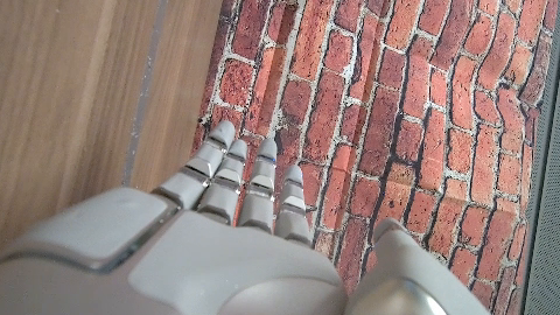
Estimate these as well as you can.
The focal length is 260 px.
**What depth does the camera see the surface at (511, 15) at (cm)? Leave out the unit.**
64.9

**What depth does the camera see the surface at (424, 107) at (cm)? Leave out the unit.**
60.6

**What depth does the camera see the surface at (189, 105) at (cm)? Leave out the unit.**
43.4

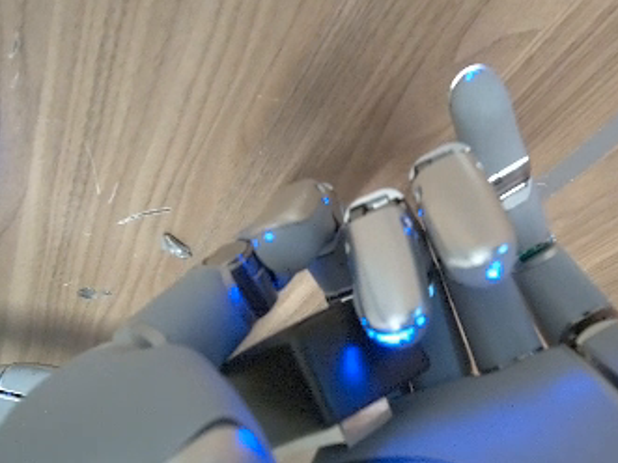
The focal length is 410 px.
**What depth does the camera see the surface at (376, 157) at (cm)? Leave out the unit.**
23.9

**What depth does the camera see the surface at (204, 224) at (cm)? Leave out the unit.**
28.8

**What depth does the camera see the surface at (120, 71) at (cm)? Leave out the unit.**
21.9

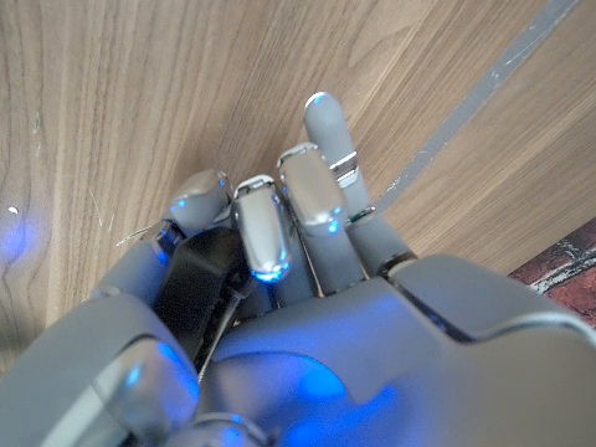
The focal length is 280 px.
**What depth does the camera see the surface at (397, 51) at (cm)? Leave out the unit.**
18.5

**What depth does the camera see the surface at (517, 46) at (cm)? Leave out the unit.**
20.4

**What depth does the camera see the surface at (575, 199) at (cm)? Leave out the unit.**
33.4

